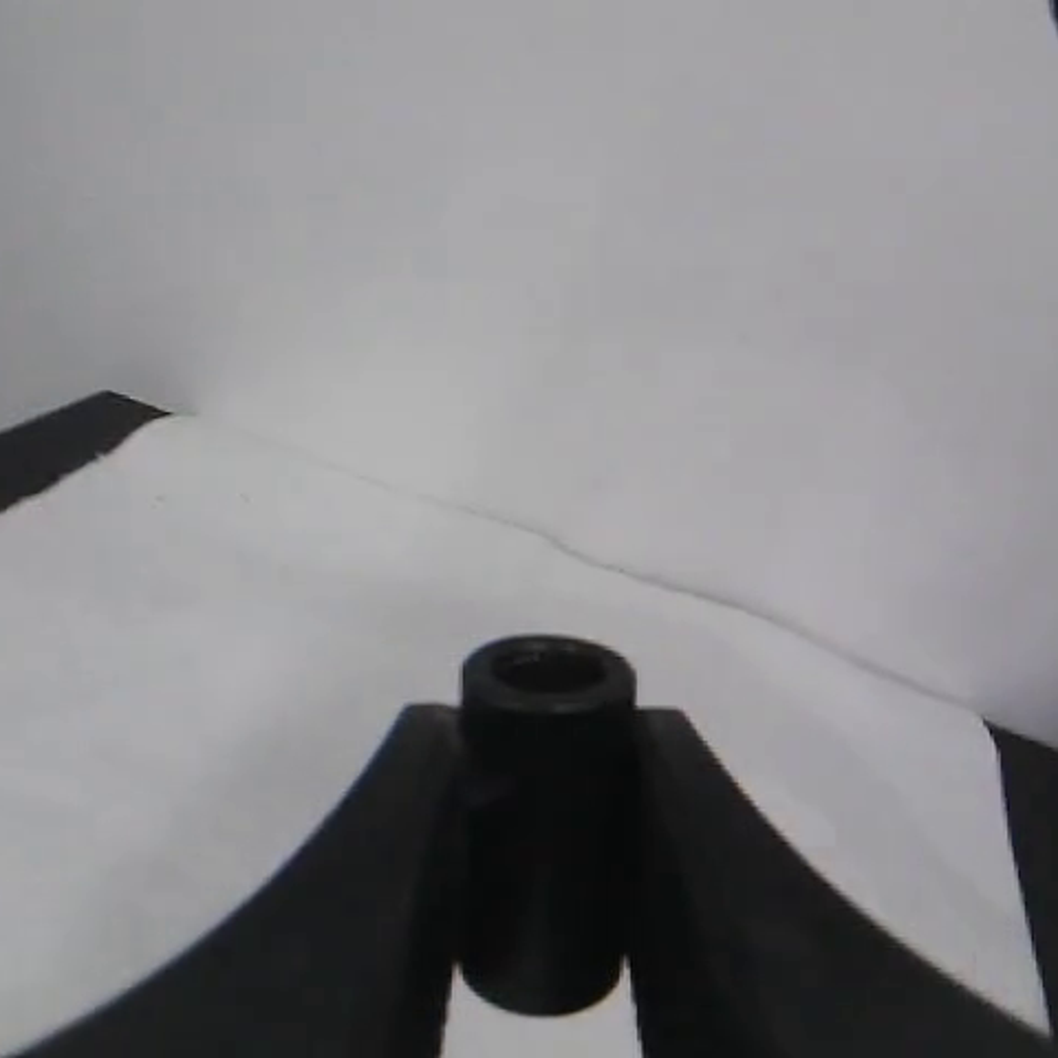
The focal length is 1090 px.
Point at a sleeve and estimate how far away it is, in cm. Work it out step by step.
Position in the image: (545, 847)
Edges: (549, 635), (553, 1014)
Span in pixels = √((553 − 549)² + (1014 − 635)²) = 379 px
Actual span ≈ 3.6 cm
Distance = focal length × actual span ÷ span in pixels = 1090 × 3.6 ÷ 379 = 10.4 cm
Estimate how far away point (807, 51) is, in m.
0.56
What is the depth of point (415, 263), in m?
0.69
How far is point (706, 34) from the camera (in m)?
0.57
